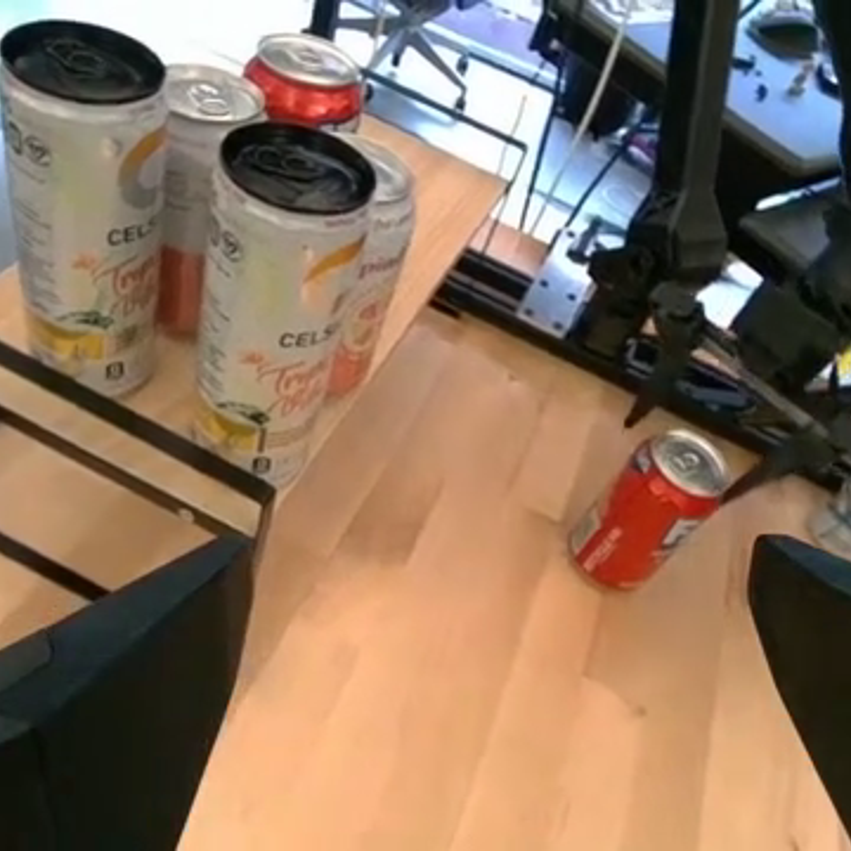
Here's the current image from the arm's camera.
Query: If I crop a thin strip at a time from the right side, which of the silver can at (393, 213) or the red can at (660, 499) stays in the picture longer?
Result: the silver can
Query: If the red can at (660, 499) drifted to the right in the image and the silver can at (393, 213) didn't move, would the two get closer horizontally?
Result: no
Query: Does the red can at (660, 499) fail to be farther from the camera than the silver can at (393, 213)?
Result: no
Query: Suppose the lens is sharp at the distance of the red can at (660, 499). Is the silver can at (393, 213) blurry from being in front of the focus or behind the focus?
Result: in front of the focus
